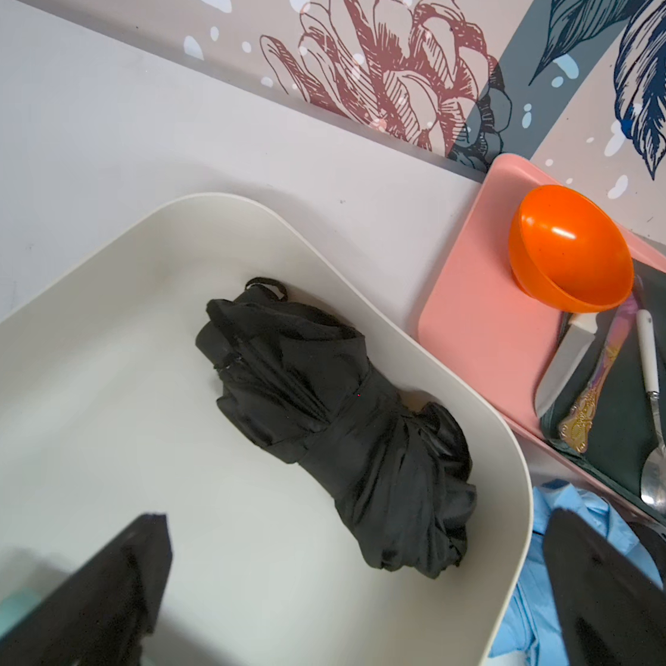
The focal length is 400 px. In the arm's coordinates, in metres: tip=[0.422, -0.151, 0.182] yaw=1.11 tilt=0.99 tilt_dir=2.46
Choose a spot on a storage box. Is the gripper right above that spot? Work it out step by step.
Storage box: pixel (72, 385)
Spot straight below the gripper: (268, 526)
Gap right in the image ≈ -0.121 m
Gap up in the image ≈ 0.068 m
Image right, in the arm's axes = (cos(yaw), sin(yaw)) = (cos(1.11), sin(1.11)) = (0.445, 0.896)
Image up, in the arm's axes = (-sin(yaw), cos(yaw)) = (-0.896, 0.445)
Move = gap right × image right + gap up × image up = -0.121 × (0.445, 0.896) + 0.068 × (-0.896, 0.445) = (-0.115, -0.078) m
Target = tip + move = (0.422, -0.151) + (-0.115, -0.078) = (0.307, -0.229) m
Distance to move = √((-0.115)² + (-0.078)²) = 0.139 m
Lined up (within 0.02 m)? 0.139 ≥ 0.02, so no
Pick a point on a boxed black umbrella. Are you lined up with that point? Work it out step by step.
Boxed black umbrella: pixel (337, 423)
Spot straight below the gripper: (268, 526)
Gap right in the image ≈ 0.024 m
Gap up in the image ≈ 0.046 m
Image right, in the arm's axes = (cos(yaw), sin(yaw)) = (cos(1.11), sin(1.11)) = (0.445, 0.896)
Image up, in the arm's axes = (-sin(yaw), cos(yaw)) = (-0.896, 0.445)
Move = gap right × image right + gap up × image up = 0.024 × (0.445, 0.896) + 0.046 × (-0.896, 0.445) = (-0.031, 0.042) m
Target = tip + move = (0.422, -0.151) + (-0.031, 0.042) = (0.391, -0.109) m
Distance to move = √((-0.031)² + 0.042²) = 0.052 m
Lined up (within 0.02 m)? 0.052 ≥ 0.02, so no
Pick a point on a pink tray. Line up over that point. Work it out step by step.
Pink tray: pixel (468, 317)
Spot straight below the gripper: (268, 526)
Gap right in the image ≈ 0.152 m
Gap up in the image ≈ 0.148 m
Image right, in the arm's axes = (cos(yaw), sin(yaw)) = (cos(1.11), sin(1.11)) = (0.445, 0.896)
Image up, in the arm's axes = (-sin(yaw), cos(yaw)) = (-0.896, 0.445)
Move = gap right × image right + gap up × image up = 0.152 × (0.445, 0.896) + 0.148 × (-0.896, 0.445) = (-0.065, 0.202) m
Target = tip + move = (0.422, -0.151) + (-0.065, 0.202) = (0.357, 0.051) m
Distance to move = √((-0.065)² + 0.202²) = 0.212 m
Already lined up (within 0.02 m)? 0.212 ≥ 0.02, so no
